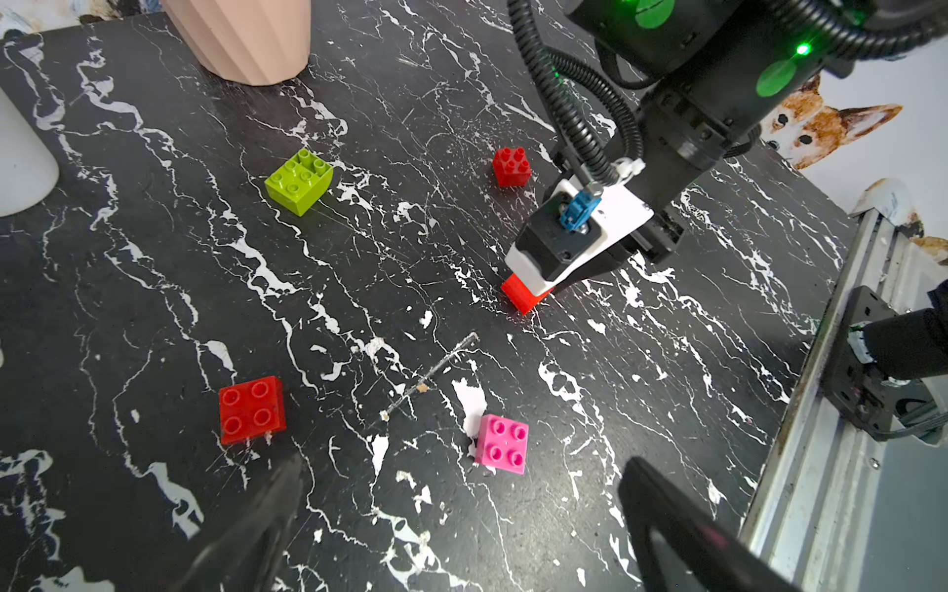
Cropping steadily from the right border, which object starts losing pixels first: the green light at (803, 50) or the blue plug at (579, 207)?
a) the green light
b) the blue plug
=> a) the green light
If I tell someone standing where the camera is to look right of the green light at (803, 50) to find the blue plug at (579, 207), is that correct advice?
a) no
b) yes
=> a) no
